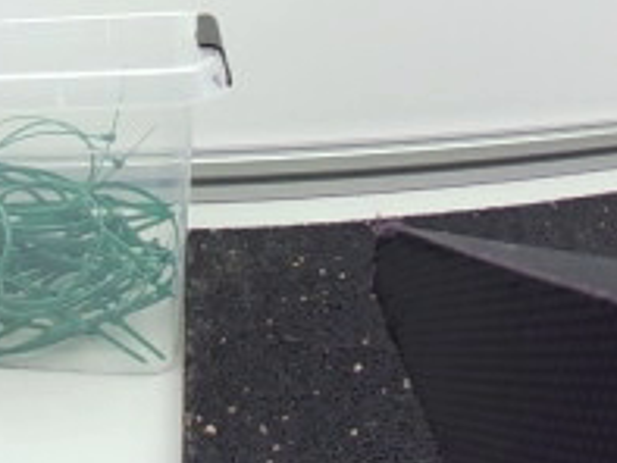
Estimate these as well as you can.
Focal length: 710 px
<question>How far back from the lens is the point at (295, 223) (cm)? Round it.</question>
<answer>54</answer>
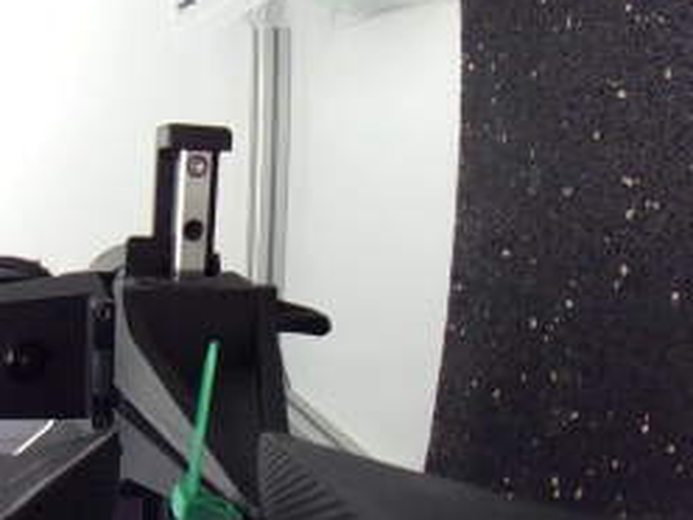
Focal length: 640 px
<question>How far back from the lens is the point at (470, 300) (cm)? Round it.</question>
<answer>48</answer>
